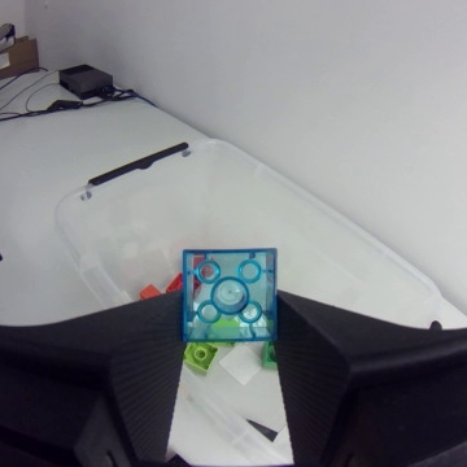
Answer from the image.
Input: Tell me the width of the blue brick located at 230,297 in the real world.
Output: My estimate is 0.031 m.
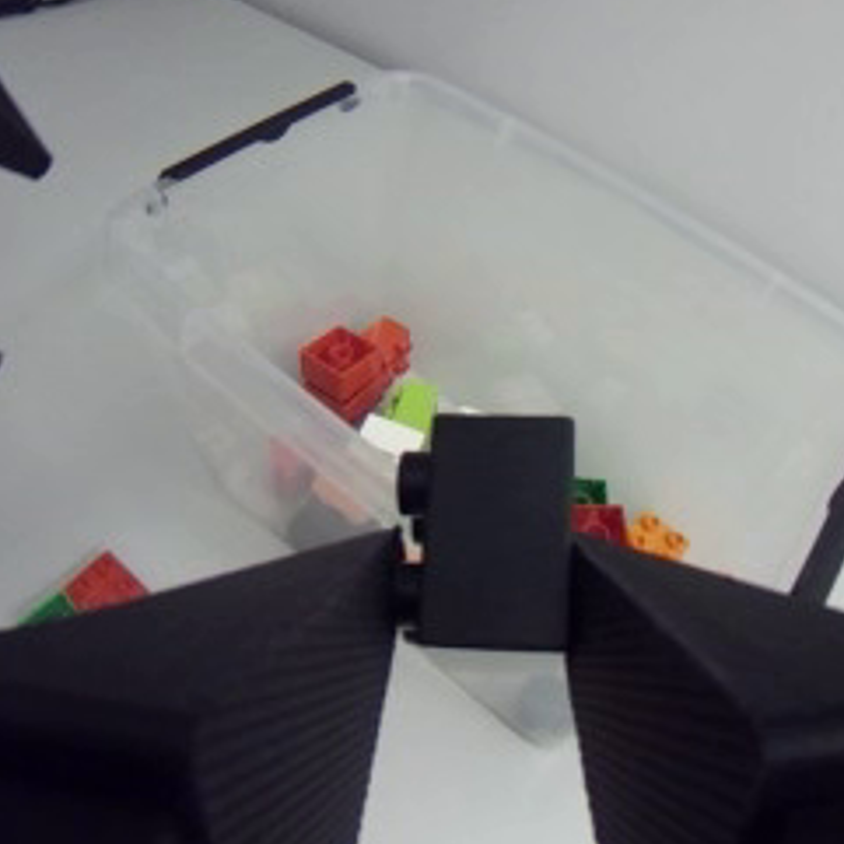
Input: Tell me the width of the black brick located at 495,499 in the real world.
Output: My estimate is 0.020 m.
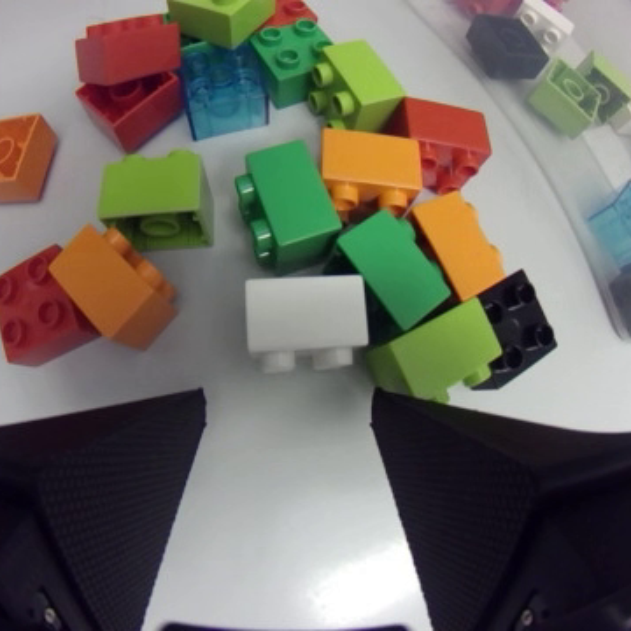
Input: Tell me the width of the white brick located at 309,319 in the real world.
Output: My estimate is 0.020 m.
